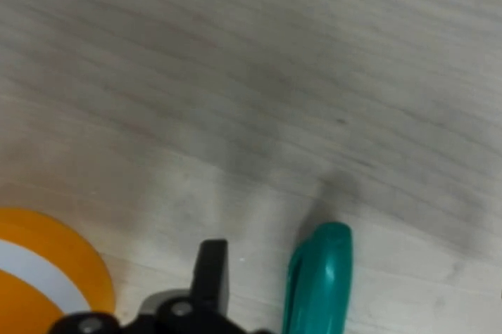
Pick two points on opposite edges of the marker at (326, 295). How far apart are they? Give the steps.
Real span ≈ 2.1 cm
Edges: (285, 291), (349, 298)
Span in the image = √((349 - 285)² + (298 - 291)²) = 64 px
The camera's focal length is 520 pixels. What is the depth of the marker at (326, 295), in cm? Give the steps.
Distance from the camera = focal length · real span / span in the image = 520 · 2.1 / 64 = 17.1 cm
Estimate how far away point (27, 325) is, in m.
0.122
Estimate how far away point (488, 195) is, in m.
0.168
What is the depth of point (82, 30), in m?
0.146
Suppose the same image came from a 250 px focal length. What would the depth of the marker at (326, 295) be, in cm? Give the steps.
Distance from the camera = focal length · real span / span in the image = 250 · 2.1 / 64 = 8.2 cm
